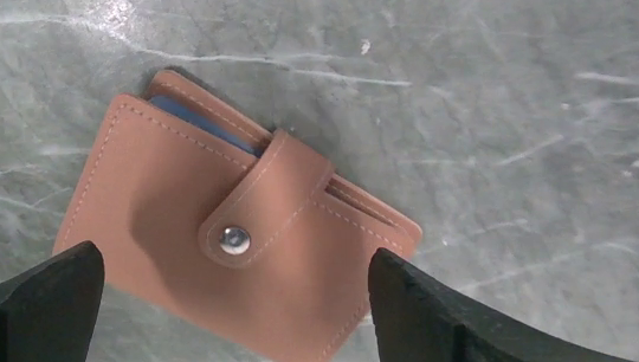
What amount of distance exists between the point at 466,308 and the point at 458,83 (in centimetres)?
8.5

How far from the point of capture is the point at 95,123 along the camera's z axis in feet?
0.54

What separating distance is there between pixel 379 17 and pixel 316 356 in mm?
120

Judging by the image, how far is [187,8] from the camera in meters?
0.15

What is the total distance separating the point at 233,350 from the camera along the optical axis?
0.21 metres

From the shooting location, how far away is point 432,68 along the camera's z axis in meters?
0.16

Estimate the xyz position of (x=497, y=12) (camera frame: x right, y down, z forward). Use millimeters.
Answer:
(51, -49, 157)

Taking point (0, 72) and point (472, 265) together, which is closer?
point (0, 72)

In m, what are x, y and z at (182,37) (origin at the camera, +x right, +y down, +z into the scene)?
(-0.042, -0.044, 0.155)

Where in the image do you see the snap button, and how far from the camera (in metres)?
(234,240), 0.161 metres

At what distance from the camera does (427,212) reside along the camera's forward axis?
187mm

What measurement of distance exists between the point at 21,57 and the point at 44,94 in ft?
0.04

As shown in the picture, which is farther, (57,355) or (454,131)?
(454,131)

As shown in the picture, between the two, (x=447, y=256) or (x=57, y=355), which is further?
(x=447, y=256)

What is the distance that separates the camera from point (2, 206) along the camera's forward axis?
179 mm

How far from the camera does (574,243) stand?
0.640ft

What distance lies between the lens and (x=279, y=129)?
157 millimetres

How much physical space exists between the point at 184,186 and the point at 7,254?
0.302 feet
